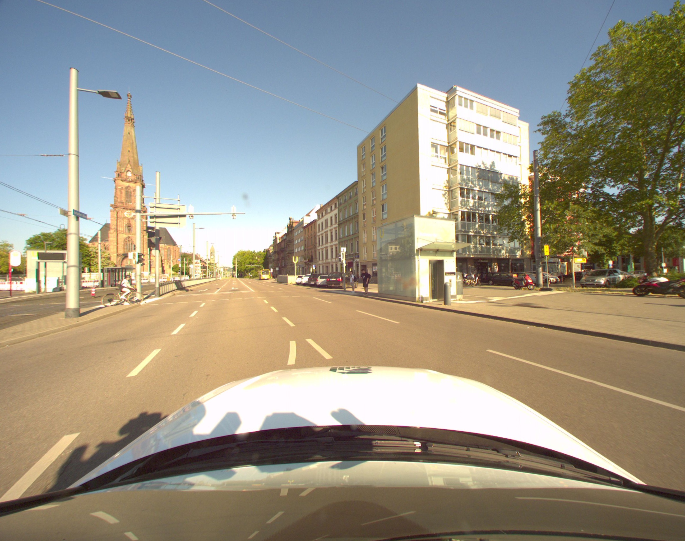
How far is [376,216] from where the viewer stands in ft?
124

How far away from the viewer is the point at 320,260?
62336 mm

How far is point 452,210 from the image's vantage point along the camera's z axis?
3055cm

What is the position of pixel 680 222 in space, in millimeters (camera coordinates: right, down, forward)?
(32109, -4445, 24715)

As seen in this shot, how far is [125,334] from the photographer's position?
6.91 m

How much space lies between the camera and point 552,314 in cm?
864

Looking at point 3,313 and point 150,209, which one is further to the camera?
point 150,209

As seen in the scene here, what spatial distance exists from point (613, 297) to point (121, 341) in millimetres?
19493

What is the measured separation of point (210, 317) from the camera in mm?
9226

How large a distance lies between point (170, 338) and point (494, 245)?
34.4m

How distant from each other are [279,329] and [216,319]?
3.07 m

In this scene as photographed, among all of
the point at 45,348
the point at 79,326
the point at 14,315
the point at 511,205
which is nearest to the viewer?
the point at 45,348

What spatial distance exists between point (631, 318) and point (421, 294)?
22.9ft

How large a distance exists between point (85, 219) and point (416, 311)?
1303 centimetres

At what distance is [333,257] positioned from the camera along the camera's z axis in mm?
54478

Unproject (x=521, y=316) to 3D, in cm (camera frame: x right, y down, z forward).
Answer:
(553, 149, 816)

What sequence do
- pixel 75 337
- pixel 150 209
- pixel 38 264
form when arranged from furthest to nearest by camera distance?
pixel 38 264 → pixel 150 209 → pixel 75 337

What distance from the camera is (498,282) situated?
27881mm

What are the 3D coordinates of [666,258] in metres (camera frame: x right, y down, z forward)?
(72.07, -2.43, 57.93)

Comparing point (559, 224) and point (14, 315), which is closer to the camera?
point (14, 315)

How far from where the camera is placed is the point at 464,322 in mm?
7732

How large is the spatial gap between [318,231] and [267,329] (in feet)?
193

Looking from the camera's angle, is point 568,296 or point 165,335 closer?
point 165,335
